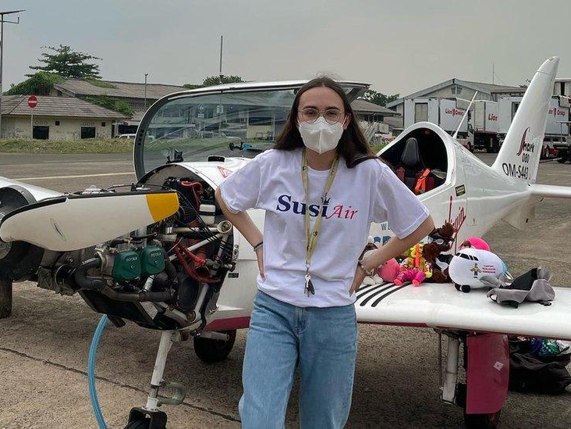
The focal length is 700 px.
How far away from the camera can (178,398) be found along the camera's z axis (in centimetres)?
342

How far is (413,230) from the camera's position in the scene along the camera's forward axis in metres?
2.59

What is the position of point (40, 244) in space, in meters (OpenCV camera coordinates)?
(-1.16, 0.14, 3.27)

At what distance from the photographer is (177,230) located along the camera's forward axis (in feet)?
11.9

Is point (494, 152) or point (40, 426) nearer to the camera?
point (40, 426)

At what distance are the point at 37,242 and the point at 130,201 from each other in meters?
0.52

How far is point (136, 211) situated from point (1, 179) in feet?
14.4

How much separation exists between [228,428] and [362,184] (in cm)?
201

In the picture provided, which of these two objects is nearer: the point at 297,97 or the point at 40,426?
the point at 297,97

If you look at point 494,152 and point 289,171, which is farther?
point 494,152

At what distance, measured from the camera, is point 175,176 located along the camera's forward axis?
4.06 metres

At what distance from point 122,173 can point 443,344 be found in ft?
52.9

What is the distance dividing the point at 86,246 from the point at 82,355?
6.80 ft

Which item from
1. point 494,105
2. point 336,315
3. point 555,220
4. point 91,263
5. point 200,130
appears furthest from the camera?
point 494,105

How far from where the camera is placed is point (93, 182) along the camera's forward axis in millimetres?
17202

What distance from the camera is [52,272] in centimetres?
373

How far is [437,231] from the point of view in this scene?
194 inches

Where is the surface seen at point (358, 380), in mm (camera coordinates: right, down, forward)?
(507, 1157, 4904)

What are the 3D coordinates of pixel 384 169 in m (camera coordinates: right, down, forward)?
(0.36, -0.16, 2.57)

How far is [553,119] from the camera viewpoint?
119ft

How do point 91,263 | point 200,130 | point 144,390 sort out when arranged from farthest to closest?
point 200,130
point 144,390
point 91,263

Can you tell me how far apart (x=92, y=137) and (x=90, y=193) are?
5657 centimetres

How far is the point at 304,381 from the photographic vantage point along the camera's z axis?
2.46 m
